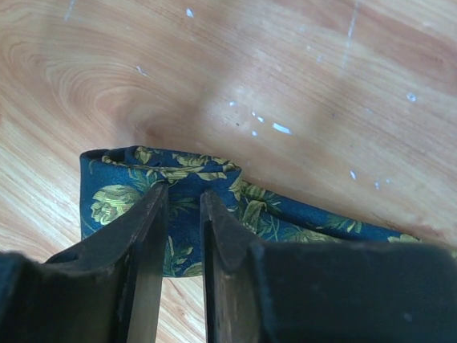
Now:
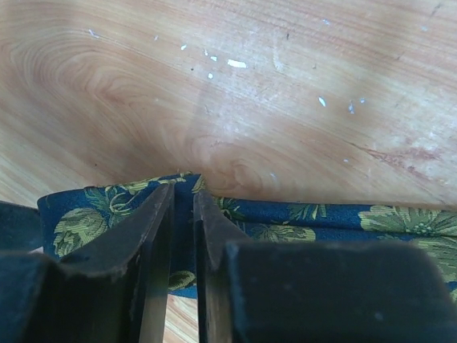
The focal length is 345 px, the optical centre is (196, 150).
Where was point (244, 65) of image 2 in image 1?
[287, 131]
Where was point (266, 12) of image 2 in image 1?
[317, 91]
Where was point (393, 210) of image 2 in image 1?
hidden
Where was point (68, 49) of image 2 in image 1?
[112, 79]
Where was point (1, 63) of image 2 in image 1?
[34, 75]
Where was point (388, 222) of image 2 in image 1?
hidden
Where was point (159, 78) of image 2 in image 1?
[203, 125]
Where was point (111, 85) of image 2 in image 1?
[152, 121]
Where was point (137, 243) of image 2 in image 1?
on the gripper
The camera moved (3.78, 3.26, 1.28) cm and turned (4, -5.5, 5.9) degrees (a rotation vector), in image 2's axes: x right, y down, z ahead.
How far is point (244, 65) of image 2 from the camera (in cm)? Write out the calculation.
Same point in image 1: (287, 131)
Lens distortion: small
Corrected for the turn = (287, 131) rotated by (-4, 5.5, -5.9) degrees = (322, 144)
Shift in y = 144 - 65 = 79 px
Pixels from centre = 144 - 150 = -6 px
Depth = (focal length · move down - pixels from centre · move ahead) / shift = (345 · 3.26 - (-6) · 1.28) / 79 = (1124.7 - (-7.68)) / 79 = 1132.38 / 79 = 14.3 cm
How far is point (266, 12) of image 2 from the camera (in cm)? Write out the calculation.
Same point in image 1: (317, 91)
Lens distortion: small
Corrected for the turn = (317, 91) rotated by (-4, 5.5, -5.9) degrees = (348, 100)
Shift in y = 100 - 12 = 88 px
Pixels from centre = 100 - 150 = -50 px
Depth = (focal length · move down - pixels from centre · move ahead) / shift = (345 · 3.26 - (-50) · 1.28) / 88 = (1124.7 - (-64)) / 88 = 1188.7 / 88 = 13.5 cm
